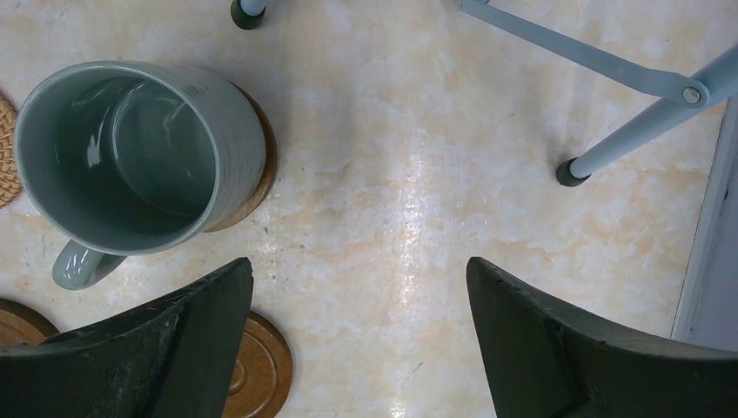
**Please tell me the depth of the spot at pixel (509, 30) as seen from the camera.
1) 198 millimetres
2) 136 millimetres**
1

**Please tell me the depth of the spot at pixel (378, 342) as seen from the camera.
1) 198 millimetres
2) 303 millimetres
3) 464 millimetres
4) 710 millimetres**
2

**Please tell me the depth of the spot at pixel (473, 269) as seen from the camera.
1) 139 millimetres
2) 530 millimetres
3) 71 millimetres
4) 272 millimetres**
1

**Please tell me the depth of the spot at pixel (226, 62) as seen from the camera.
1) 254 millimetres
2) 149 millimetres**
1

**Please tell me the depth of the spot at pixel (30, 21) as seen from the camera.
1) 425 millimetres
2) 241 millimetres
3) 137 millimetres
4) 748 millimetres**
2

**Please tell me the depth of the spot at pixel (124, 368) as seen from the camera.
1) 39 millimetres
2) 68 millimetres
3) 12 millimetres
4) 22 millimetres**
2

